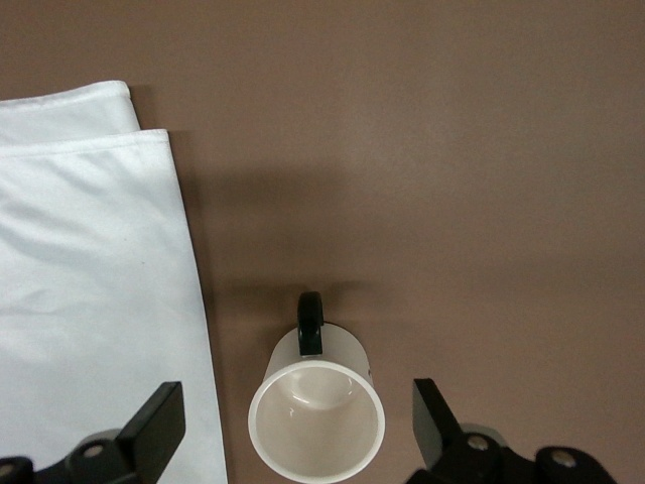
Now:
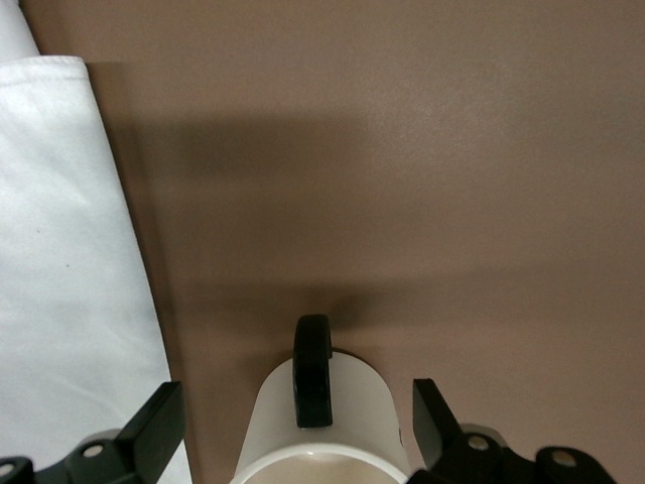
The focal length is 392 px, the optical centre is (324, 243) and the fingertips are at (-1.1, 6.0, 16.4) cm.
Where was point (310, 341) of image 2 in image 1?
[308, 304]
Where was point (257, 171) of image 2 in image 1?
[273, 201]
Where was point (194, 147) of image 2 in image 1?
[232, 185]
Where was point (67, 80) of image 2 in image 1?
[159, 143]
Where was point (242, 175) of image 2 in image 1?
[263, 204]
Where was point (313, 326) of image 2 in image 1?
[310, 297]
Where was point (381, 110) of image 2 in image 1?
[353, 159]
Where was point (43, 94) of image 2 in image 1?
[144, 151]
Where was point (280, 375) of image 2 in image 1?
[288, 339]
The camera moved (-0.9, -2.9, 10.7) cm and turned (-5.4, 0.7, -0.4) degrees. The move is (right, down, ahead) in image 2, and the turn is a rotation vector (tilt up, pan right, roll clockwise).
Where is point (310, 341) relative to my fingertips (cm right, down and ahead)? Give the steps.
Match in image 1: (308, 304)
Lens distortion: small
Corrected for the turn = (308, 304) rotated by (5.4, -0.7, 0.4) degrees = (303, 266)
Disparity in y = 266 - 341 = -75 px
Pixels from centre = 266 - 243 = 23 px
Depth = (focal length * move down - pixels from centre * move ahead) / disparity = (392 * (-2.9) - 23 * 10.7) / (-75) = (-1136.8 - 246.1) / (-75) = -1382.9 / (-75) = 18.4 cm
Right of the camera = (x - centre x) * depth / focal length = (310 - 324) * 18.4 / 392 = -0.7 cm
Down from the camera = (y - centre y) * depth / focal length = (341 - 243) * 18.4 / 392 = 4.6 cm
From the fingertips = (right, down, depth) - fingertips = (-0.7, 4.6, 18.4) - (-1.1, 6.0, 16.4) = (0.4, -1.4, 2.0) cm
Between the fingers? no
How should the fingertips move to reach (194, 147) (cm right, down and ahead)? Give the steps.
Match in image 1: (232, 185)
Lens distortion: small
Corrected for the turn = (232, 185) rotated by (5.4, -0.7, 0.4) degrees = (226, 146)
Disparity in x = 226 - 194 = 32 px
Pixels from centre = 226 - 324 = -98 px
Depth = (focal length * move right - pixels from centre * move ahead) / disparity = (392 * (-0.9) - (-98) * 10.7) / 32 = (-352.8 - (-1048.6)) / 32 = 695.8 / 32 = 21.7 cm
Right of the camera = (x - centre x) * depth / focal length = (194 - 324) * 21.7 / 392 = -7.2 cm
Down from the camera = (y - centre y) * depth / focal length = (147 - 243) * 21.7 / 392 = -5.3 cm
From the fingertips = (right, down, depth) - fingertips = (-7.2, -5.3, 21.7) - (-1.1, 6.0, 16.4) = (-6.1, -11.3, 5.3) cm
Between the fingers? no
